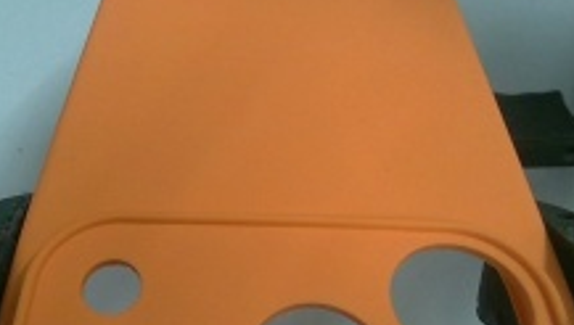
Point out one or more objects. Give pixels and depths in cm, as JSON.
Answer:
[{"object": "orange phone case", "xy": [276, 122], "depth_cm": 8.7}]

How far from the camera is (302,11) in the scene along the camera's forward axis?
0.107 meters

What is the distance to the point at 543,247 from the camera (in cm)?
8.0

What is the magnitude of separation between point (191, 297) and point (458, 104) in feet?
0.174

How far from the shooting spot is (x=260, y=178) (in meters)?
0.080

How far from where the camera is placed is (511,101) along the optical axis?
170mm

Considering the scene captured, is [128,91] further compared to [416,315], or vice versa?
[416,315]

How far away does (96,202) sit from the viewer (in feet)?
0.246

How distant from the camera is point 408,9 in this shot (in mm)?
110

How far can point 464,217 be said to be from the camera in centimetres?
8.0

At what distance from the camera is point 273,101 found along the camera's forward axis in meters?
0.090

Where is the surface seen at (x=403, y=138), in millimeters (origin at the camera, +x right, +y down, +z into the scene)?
(17, -3, 88)

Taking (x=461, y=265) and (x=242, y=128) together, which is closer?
(x=242, y=128)

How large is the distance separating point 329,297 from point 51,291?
34mm

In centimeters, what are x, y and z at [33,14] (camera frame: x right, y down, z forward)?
(-10.0, -5.9, 21.9)

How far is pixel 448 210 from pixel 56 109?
0.522 feet

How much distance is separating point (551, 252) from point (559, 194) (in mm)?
159

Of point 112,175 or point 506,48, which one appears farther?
point 506,48
